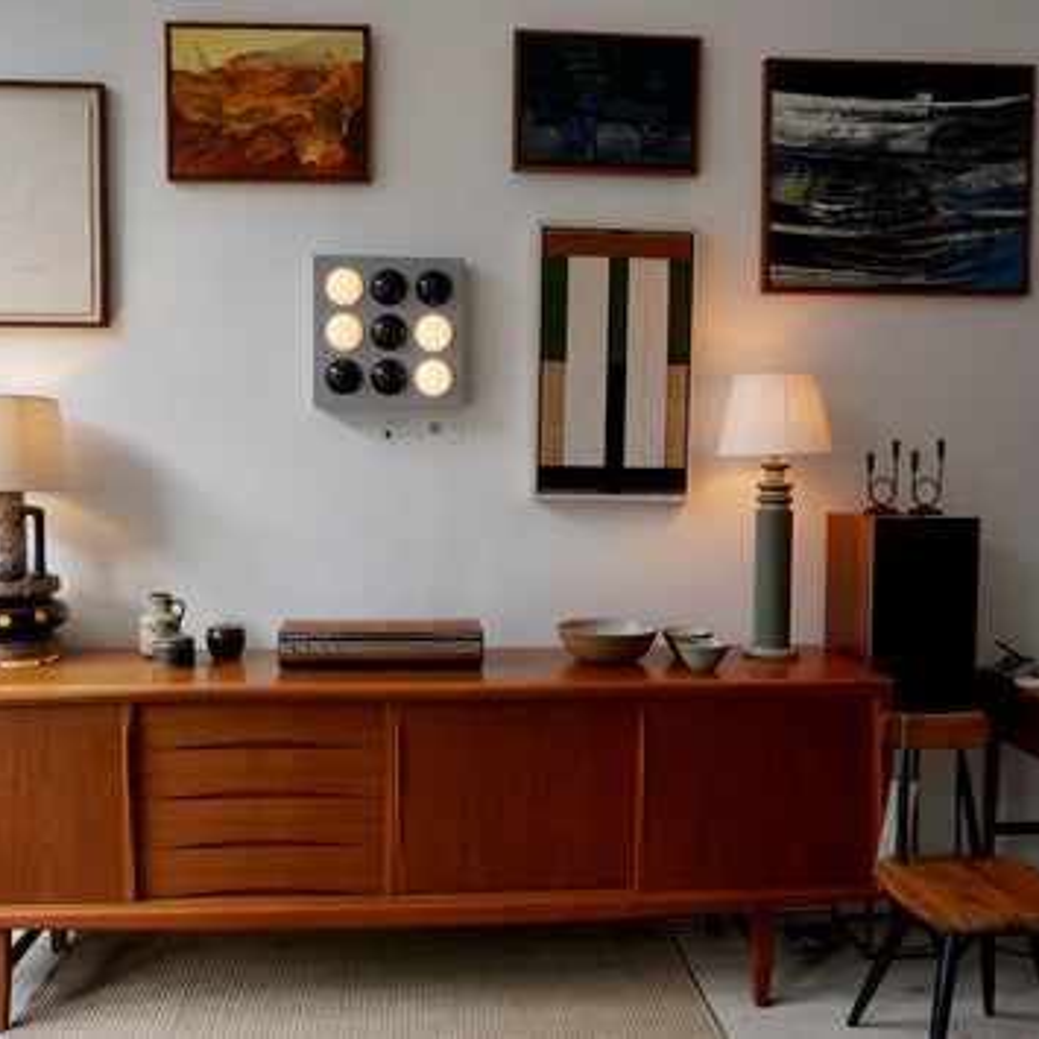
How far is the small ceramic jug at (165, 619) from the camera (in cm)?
268.2
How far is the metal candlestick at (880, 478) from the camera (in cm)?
304.3
